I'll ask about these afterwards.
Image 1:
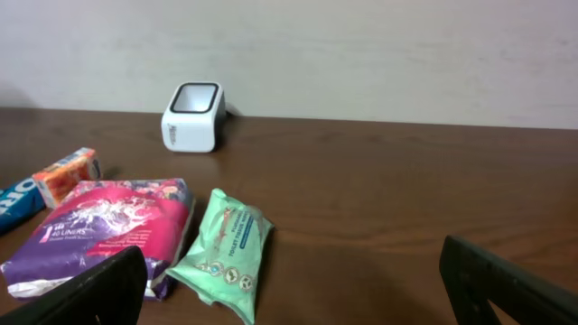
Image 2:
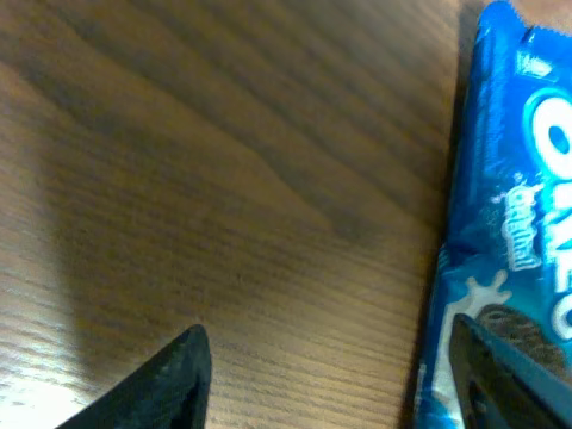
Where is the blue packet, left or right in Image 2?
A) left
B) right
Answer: B
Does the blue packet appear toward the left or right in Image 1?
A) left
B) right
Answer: A
